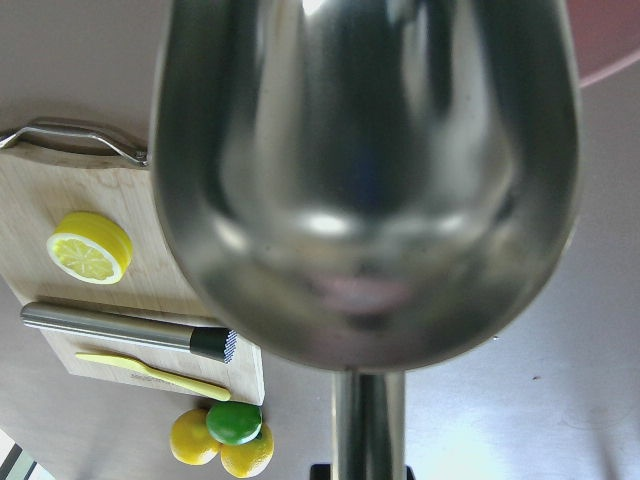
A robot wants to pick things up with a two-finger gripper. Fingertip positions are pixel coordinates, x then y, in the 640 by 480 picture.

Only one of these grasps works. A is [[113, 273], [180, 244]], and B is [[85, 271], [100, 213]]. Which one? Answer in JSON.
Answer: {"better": "B", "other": "finger_hits_object"}

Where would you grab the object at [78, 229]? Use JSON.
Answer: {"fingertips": [[45, 217], [141, 270]]}

